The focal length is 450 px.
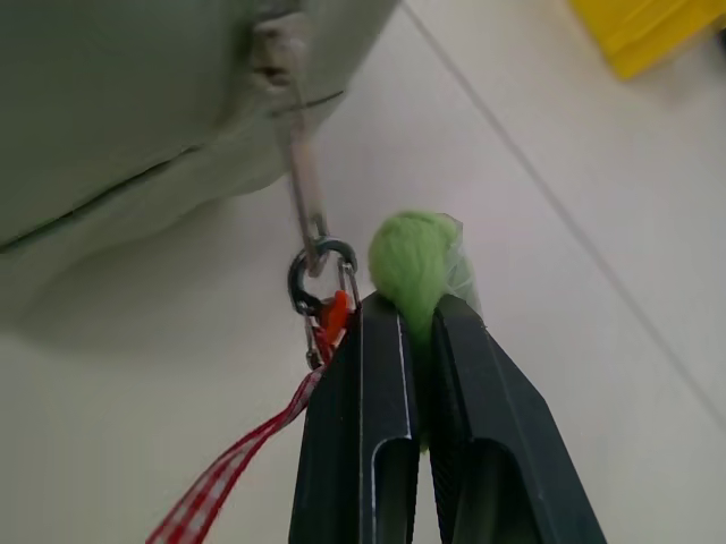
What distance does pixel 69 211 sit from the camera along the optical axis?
0.316 feet

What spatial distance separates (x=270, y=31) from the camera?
0.068m

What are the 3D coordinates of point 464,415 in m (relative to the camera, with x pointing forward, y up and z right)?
(0.062, -0.020, 0.015)

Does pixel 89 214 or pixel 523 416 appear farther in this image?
pixel 89 214

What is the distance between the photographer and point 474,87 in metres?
0.266

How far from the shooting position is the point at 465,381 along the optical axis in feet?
0.214

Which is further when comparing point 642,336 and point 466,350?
point 642,336

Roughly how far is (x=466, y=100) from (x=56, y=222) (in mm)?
225

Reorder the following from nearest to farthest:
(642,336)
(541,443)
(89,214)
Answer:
(541,443) → (89,214) → (642,336)

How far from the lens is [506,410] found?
6.2 cm

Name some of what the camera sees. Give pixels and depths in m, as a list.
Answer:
- green plush keychain (415, 263): 0.083 m

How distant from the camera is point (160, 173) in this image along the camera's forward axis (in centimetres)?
9.9

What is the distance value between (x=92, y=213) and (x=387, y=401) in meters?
0.081

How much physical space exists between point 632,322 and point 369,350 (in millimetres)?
262

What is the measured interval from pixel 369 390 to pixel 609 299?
254 millimetres

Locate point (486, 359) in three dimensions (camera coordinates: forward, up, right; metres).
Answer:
(0.068, -0.013, 0.020)

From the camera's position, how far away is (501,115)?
0.273 meters

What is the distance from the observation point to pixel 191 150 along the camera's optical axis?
0.094 meters
